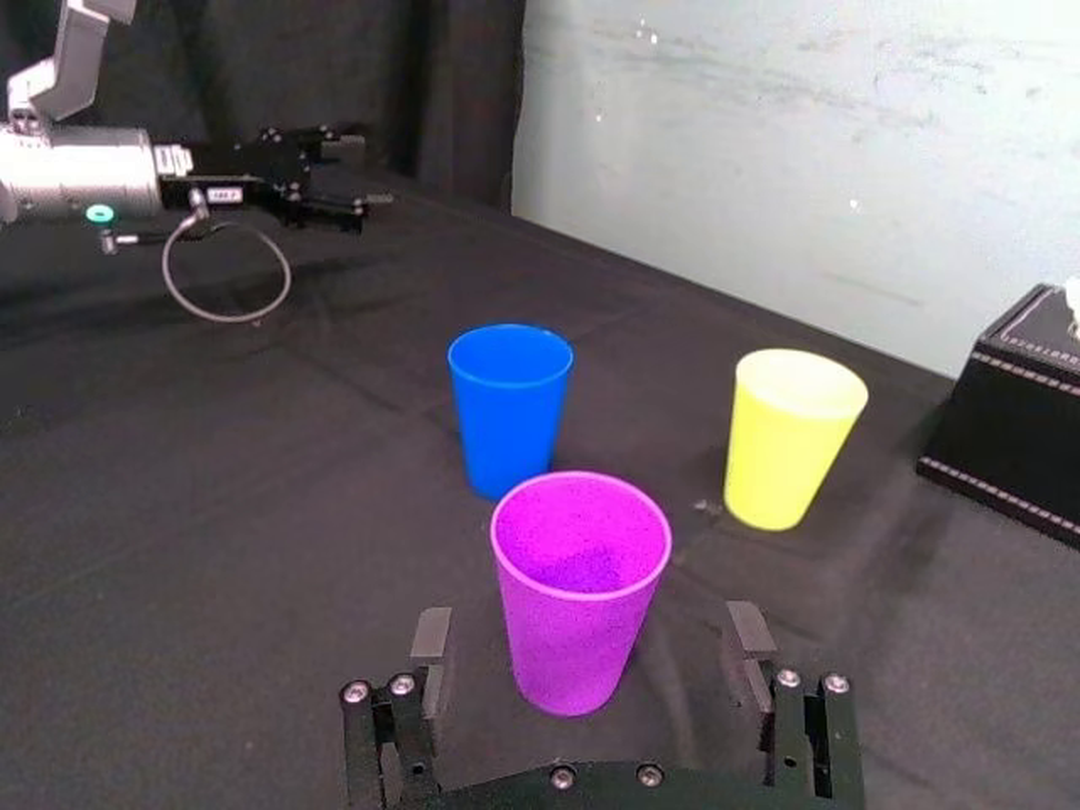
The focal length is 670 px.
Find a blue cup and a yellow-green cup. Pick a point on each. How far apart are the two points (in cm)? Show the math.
Blue cup: at (508, 405), depth ≈ 32.1 cm
Yellow-green cup: at (795, 436), depth ≈ 31.5 cm
Offset across the image ≈ 13.7 cm
Depth offset = 32.1 - 31.5 = 0.6 cm
Distance = √(offset across the image² + depth offset²) = √(13.7² + 0.6²) = 13.7 cm
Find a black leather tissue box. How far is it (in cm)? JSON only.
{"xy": [1021, 422], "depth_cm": 35.6}
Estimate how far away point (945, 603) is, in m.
0.323
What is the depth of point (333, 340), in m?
0.510
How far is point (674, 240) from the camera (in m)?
0.956
